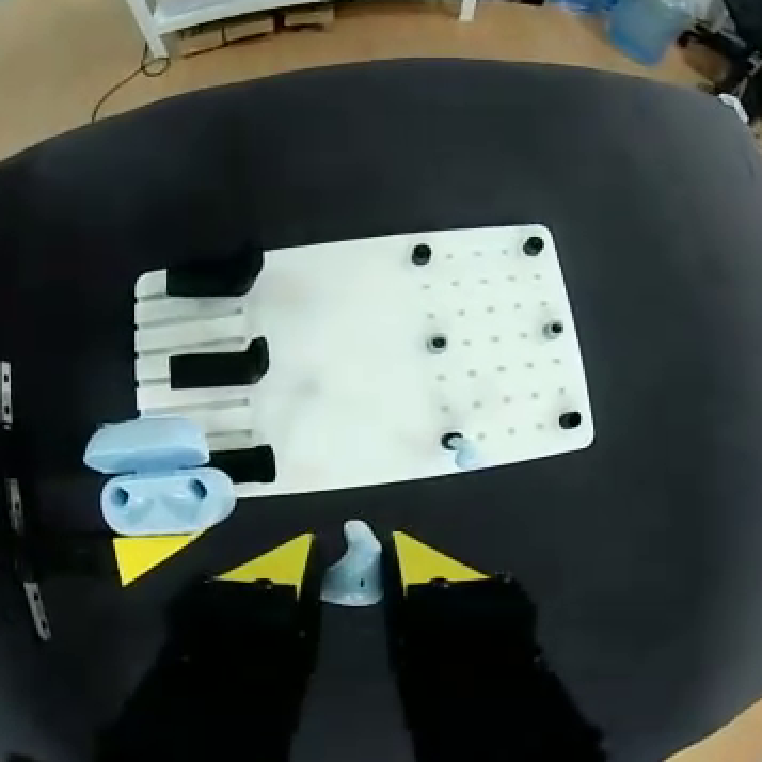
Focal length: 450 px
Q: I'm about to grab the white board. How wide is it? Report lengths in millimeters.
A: 156 millimeters.
